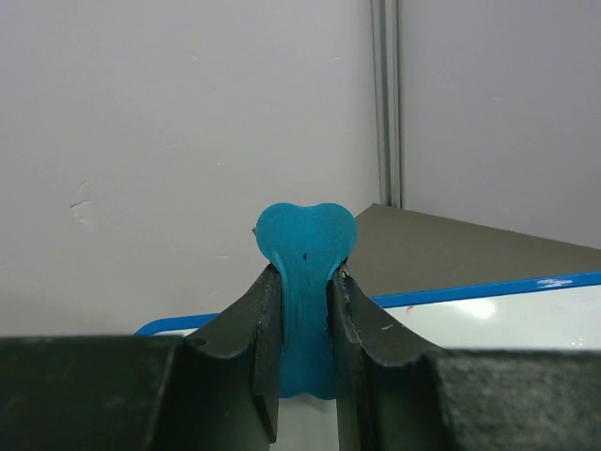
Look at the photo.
- depth at the spot at (271, 149) (millimeters): 399
- deeper of the spot at (67, 38) and the board at (488, 320): spot at (67, 38)
- further back: the spot at (139, 190) or the eraser at (307, 246): spot at (139, 190)
- depth reading for the spot at (258, 304) (millimeters): 98
- the spot at (31, 132) z distance from camera (millimeters): 236
- closer to viewer the spot at (265, 44) vs the spot at (7, 167): spot at (7, 167)
